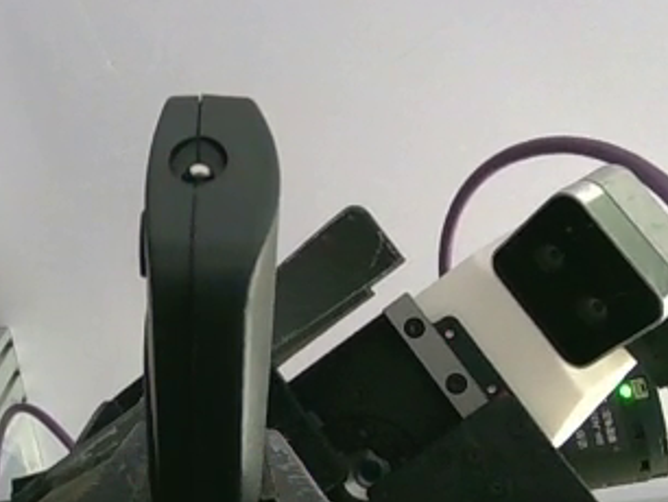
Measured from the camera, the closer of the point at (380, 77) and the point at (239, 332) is the point at (239, 332).
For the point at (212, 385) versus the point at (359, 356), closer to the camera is the point at (212, 385).
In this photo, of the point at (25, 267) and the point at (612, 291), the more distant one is the point at (25, 267).
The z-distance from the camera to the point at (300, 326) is 0.23 m.
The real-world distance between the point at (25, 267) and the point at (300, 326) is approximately 0.59 m.
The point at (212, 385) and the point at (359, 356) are 0.18 m apart.
